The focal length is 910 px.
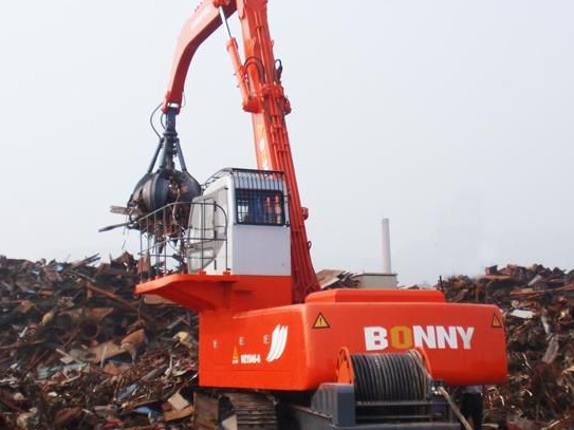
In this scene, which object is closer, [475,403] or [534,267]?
[475,403]

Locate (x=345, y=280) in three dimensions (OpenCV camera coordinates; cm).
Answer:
(121, 137, 1898)

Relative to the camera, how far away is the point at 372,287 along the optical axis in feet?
39.7

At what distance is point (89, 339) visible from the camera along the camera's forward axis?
721 inches

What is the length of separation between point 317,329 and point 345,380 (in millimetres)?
612

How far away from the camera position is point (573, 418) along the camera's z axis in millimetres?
11243

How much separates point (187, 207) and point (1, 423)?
245 inches

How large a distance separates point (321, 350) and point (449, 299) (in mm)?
11371

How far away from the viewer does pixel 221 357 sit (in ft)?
38.0

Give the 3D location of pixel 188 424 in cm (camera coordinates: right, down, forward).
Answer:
(-142, 303, 1323)

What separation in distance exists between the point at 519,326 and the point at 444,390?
9.24m

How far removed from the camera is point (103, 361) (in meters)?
17.5

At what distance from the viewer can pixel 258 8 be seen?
13.3m

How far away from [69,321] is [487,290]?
8.97 m

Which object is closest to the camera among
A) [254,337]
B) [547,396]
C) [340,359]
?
[340,359]

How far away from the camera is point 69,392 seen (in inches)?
561

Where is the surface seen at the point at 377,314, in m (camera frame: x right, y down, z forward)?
(0.92, 1.00, 9.16)

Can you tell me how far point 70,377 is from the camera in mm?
15796

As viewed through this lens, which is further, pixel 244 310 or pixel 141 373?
pixel 141 373

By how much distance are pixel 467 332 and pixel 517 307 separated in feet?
31.2

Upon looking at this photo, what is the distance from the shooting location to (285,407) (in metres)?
10.2

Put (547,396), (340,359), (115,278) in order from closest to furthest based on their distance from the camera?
(340,359), (547,396), (115,278)

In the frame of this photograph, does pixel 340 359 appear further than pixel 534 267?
No
